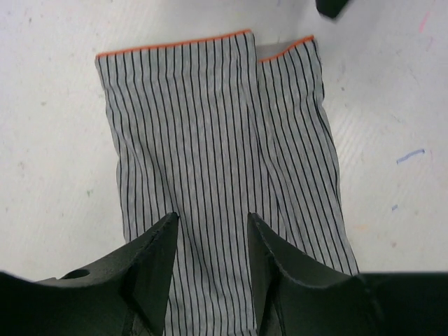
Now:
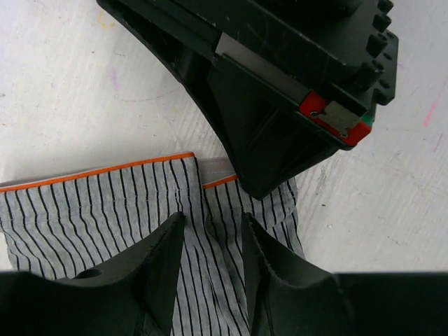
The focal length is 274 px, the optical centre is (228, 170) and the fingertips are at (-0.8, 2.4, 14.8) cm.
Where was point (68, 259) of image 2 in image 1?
[149, 117]
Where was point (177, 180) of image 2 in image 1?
[239, 50]
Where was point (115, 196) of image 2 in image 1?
[192, 63]
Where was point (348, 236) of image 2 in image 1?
[361, 114]
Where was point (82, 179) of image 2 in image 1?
[171, 47]
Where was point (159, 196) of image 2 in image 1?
[224, 65]
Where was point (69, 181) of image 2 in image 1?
[161, 48]
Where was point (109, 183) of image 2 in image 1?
[189, 52]
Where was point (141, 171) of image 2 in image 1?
[213, 45]
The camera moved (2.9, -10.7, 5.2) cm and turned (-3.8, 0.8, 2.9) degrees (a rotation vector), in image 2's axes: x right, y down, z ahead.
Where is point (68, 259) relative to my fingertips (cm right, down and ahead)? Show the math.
Same point in image 1: (149, 117)
Lens distortion: small
Without the rotation = (149, 117) rotated by (3.8, -0.8, -2.9) degrees = (141, 102)
Shift in y = 102 - 259 = -157 px
Pixels from centre = 102 - 170 = -68 px
Depth = (focal length × move down - pixels from centre × move ahead) / shift = (274 × (-10.7) - (-68) × 5.2) / (-157) = (-2931.8 - (-353.6)) / (-157) = -2578.2 / (-157) = 16.4 cm
Right of the camera = (x - centre x) × depth / focal length = (68 - 228) × 16.4 / 274 = -9.6 cm
Down from the camera = (y - centre y) × depth / focal length = (259 - 170) × 16.4 / 274 = 5.3 cm
From the fingertips = (right, down, depth) - fingertips = (-9.6, 5.3, 16.4) - (-0.8, 2.4, 14.8) = (-8.8, 2.9, 1.6) cm
If I closed now, would that point be between the fingertips? no
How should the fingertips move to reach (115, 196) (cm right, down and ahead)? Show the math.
Same point in image 1: (192, 63)
Lens distortion: small
Without the rotation = (192, 63) rotated by (3.8, -0.8, -2.9) degrees = (181, 43)
Shift in y = 43 - 196 = -153 px
Pixels from centre = 43 - 170 = -127 px
Depth = (focal length × move down - pixels from centre × move ahead) / shift = (274 × (-10.7) - (-127) × 5.2) / (-153) = (-2931.8 - (-660.4)) / (-153) = -2271.4 / (-153) = 14.8 cm
Right of the camera = (x - centre x) × depth / focal length = (115 - 228) × 14.8 / 274 = -6.1 cm
Down from the camera = (y - centre y) × depth / focal length = (196 - 170) × 14.8 / 274 = 1.4 cm
From the fingertips = (right, down, depth) - fingertips = (-6.1, 1.4, 14.8) - (-0.8, 2.4, 14.8) = (-5.3, -1.0, 0.0) cm
If I closed now, would that point be between the fingertips? no
